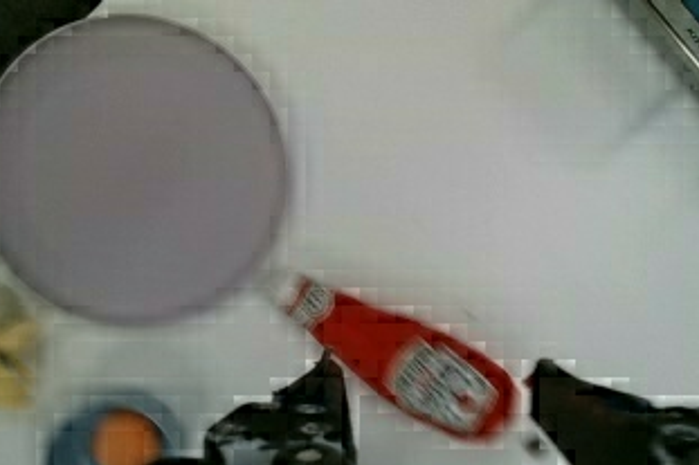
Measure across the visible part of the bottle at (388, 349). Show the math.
Actual size ≈ 5.6 cm
Edge pixels: (369, 383), (408, 317)
Size in the image = √((408 − 369)² + (383 − 317)²) = 77 px
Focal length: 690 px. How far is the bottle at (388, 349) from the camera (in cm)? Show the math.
Distance from the camera = focal length × actual size ÷ size in the image = 690 × 5.6 ÷ 77 = 50.2 cm
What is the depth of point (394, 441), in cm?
54.3
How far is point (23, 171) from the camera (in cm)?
52.0
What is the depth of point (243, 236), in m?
0.535
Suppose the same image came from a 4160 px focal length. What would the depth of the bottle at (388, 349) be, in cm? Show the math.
Distance from the camera = focal length × actual size ÷ size in the image = 4160 × 5.6 ÷ 77 = 302.5 cm
